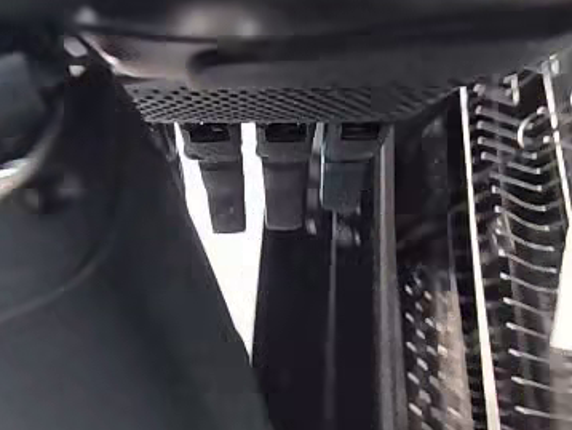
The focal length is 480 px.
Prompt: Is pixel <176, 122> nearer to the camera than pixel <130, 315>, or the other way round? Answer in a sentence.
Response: Pixel <130, 315> is closest.

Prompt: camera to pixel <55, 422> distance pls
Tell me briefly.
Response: Roughly 6.8 cm.

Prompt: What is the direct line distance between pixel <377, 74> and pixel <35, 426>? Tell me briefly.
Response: Roughly 6.9 cm.

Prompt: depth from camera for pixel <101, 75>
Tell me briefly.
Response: About 6.1 cm from the camera.

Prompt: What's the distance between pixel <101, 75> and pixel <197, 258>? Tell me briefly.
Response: ~3.0 cm

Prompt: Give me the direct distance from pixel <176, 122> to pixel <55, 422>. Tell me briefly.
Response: About 6.4 cm apart.

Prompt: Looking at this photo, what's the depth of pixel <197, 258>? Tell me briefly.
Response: Roughly 7.5 cm.

